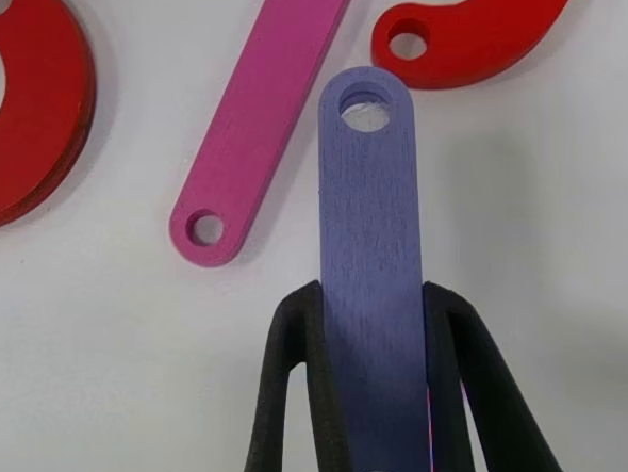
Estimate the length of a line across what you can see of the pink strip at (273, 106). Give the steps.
True size ≈ 2.0 cm
Endpoints: (227, 86), (299, 118)
Apparent size = √((299 - 227)² + (118 - 86)²) = 79 px
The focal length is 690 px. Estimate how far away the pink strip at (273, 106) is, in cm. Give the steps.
Distance from the camera = focal length · true size / apparent size = 690 · 2.0 / 79 = 17.5 cm
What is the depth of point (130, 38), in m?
0.176
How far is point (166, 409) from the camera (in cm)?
16.8
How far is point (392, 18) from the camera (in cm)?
16.4
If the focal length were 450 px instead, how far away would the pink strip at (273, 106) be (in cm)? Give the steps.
Distance from the camera = focal length · true size / apparent size = 450 · 2.0 / 79 = 11.4 cm
